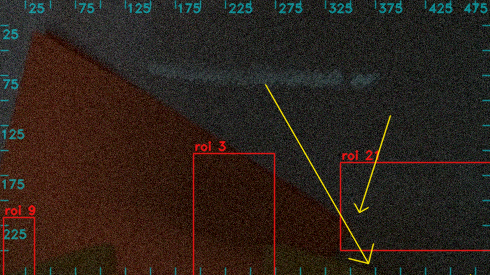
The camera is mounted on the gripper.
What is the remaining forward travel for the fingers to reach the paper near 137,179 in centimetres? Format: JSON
{"estimate_cm": 2.1}

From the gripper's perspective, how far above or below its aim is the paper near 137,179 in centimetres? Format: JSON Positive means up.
{"up_cm": 0.9}

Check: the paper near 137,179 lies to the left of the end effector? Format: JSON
{"estimate": true}

